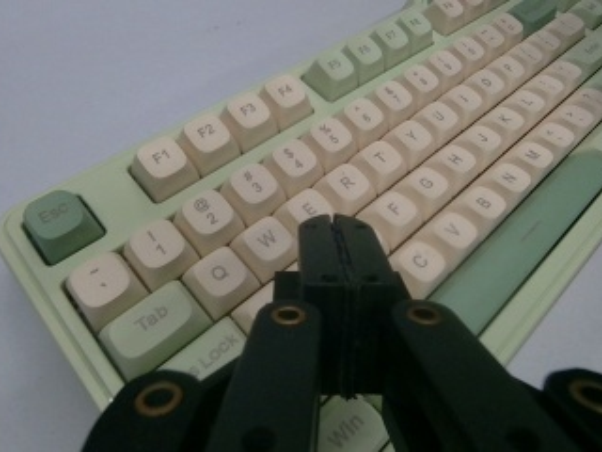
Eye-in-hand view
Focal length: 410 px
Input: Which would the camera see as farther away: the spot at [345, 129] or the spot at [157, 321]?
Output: the spot at [345, 129]
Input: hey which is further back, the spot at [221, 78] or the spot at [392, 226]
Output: the spot at [221, 78]
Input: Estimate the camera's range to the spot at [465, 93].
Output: 18 centimetres
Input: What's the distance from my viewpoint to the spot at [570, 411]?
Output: 5 centimetres
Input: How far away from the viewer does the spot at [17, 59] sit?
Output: 22 centimetres
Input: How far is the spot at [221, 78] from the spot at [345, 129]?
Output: 10 centimetres
